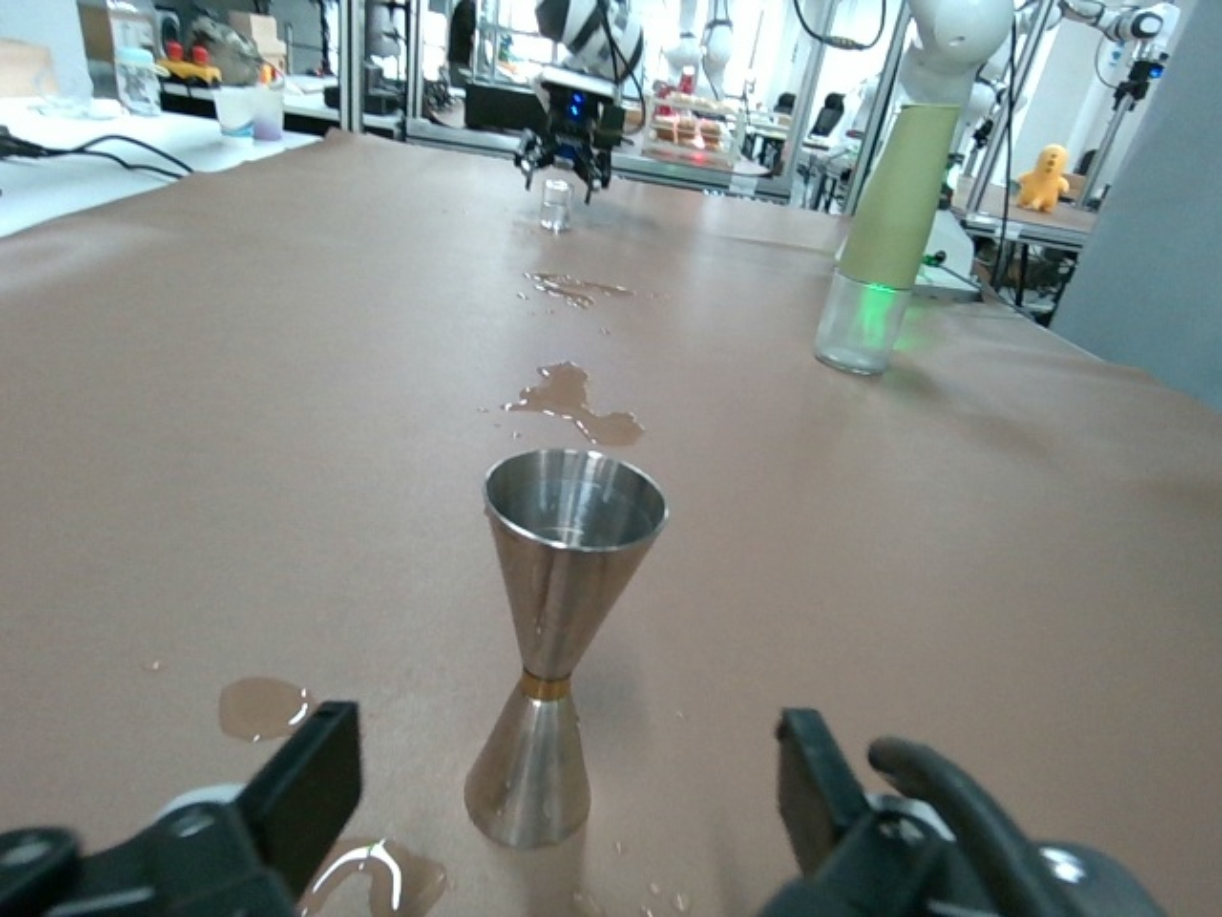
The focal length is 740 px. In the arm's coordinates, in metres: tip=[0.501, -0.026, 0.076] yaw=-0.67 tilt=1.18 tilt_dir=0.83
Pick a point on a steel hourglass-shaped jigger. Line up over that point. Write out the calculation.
Steel hourglass-shaped jigger: pixel (558, 642)
Going straight down, the gripper lands: below the picture
Error right in the picture ≈ -0.005 m
Error up in the picture ≈ 0.039 m
Picture right, in the arm's axes = (cos(yaw), sin(yaw)) = (cos(-0.67), sin(-0.67)) = (0.784, -0.621)
Picture up, in the arm's axes = (-sin(yaw), cos(yaw)) = (0.621, 0.784)
Move = error right × picture right + error up × picture up = -0.005 × (0.784, -0.621) + 0.039 × (0.621, 0.784) = (0.020, 0.034) m
Goal = tip + move = (0.501, -0.026) + (0.020, 0.034) = (0.521, 0.008) m
Distance to move = √(0.020² + 0.034²) = 0.039 m
Lined up already (within 0.02 m)? 0.039 ≥ 0.02, so no
